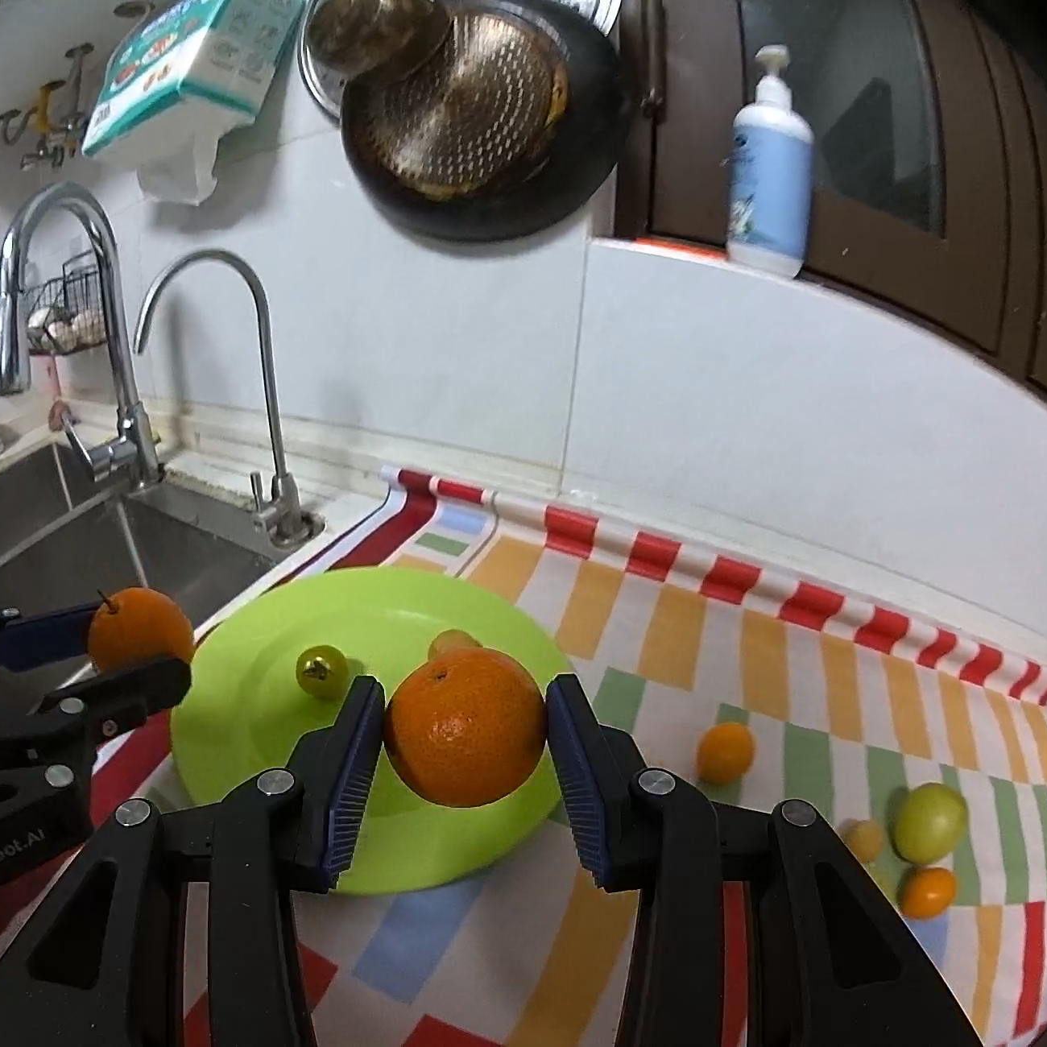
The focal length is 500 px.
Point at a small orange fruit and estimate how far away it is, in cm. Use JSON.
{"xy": [468, 718], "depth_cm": 10.7}
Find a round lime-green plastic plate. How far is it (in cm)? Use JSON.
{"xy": [245, 710], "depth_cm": 24.6}
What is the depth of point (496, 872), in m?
0.190
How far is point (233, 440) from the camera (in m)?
0.543
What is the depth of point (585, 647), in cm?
31.5
